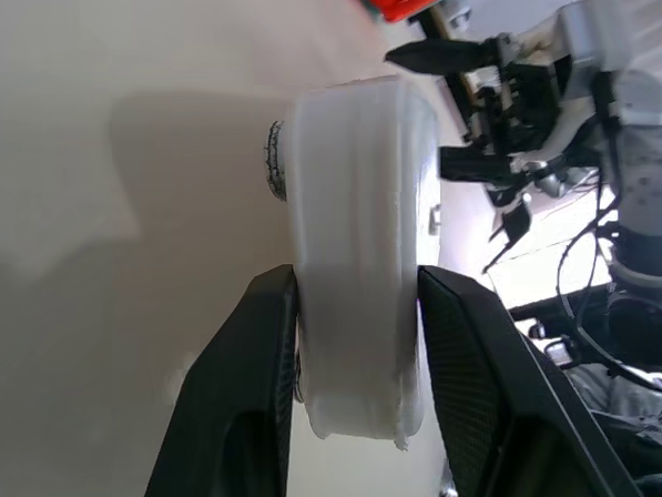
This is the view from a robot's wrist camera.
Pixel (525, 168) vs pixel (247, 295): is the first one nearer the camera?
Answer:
nope
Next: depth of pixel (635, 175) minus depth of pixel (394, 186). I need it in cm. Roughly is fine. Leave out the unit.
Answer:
22
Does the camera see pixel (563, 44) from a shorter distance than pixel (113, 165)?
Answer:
nope
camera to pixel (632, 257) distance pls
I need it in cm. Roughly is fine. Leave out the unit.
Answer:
34
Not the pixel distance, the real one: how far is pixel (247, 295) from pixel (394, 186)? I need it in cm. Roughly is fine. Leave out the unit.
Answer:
3
